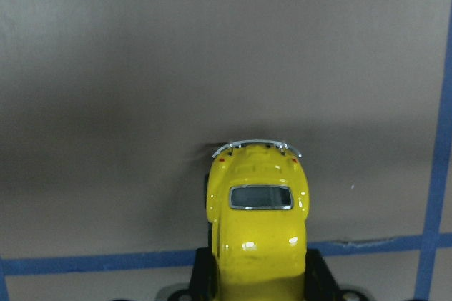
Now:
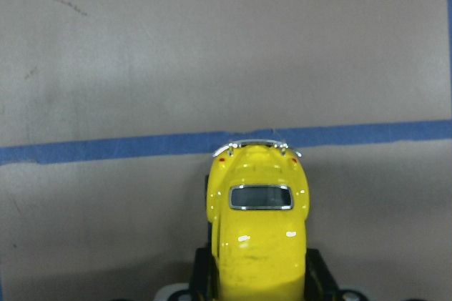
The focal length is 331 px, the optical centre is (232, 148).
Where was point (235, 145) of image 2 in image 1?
moved
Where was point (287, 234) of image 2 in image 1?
moved
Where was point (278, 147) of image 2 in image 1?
moved
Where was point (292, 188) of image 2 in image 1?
moved
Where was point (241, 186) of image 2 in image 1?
moved
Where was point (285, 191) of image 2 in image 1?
moved
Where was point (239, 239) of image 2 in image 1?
moved
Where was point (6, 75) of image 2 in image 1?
out of view
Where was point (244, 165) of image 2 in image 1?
moved
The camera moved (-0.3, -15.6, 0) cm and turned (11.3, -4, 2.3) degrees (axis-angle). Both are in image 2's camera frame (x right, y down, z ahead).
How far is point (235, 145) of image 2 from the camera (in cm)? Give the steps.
Same point in image 1: it moved, so can't triangulate
Depth ≈ 15.9 cm
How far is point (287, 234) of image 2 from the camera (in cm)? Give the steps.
Same point in image 1: it moved, so can't triangulate
Depth ≈ 13.8 cm
